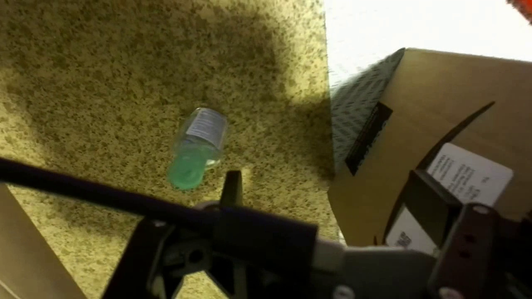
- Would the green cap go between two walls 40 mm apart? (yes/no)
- yes
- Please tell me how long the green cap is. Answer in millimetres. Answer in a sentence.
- Physically, the green cap is about 33 mm in length.
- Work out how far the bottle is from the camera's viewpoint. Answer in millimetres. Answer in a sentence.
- The camera sees the bottle at a depth of 224 mm.
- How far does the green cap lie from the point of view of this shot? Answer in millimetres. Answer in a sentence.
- The z-distance from the camera to the green cap is 207 mm.
